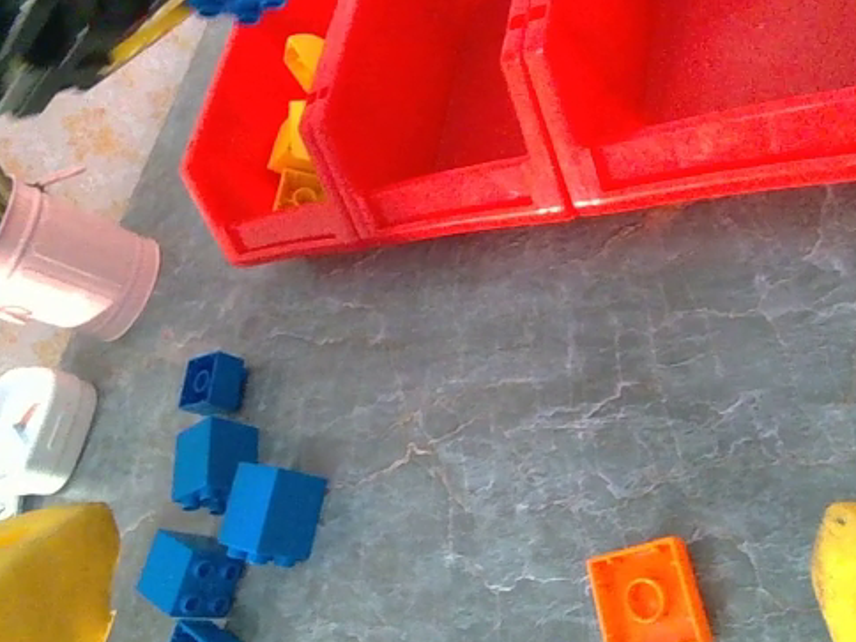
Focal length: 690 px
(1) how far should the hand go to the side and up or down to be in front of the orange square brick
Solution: right: 0.058 m; down: 0.115 m
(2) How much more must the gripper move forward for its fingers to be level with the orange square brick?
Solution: around 0.087 m
